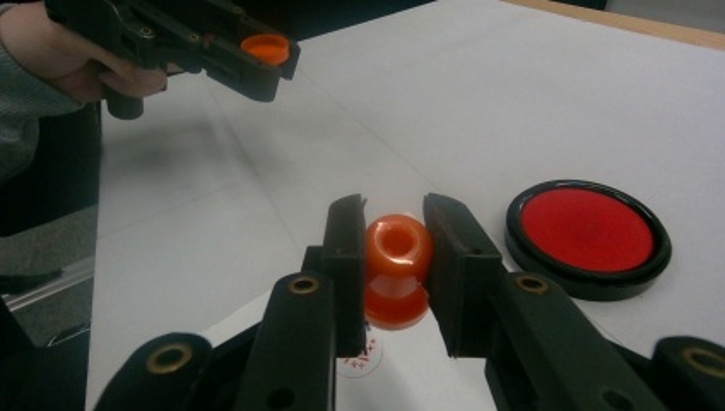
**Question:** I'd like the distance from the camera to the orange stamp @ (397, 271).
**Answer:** Approximately 0.081 m.

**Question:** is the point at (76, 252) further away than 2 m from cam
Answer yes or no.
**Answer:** No.

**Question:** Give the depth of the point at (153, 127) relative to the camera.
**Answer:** Approximately 0.334 m.

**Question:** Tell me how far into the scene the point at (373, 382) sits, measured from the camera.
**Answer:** Approximately 0.147 m.

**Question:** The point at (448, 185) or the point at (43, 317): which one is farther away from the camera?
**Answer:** The point at (43, 317).

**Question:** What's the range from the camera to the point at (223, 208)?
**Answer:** Approximately 0.240 m.

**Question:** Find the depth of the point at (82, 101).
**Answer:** Approximately 0.253 m.

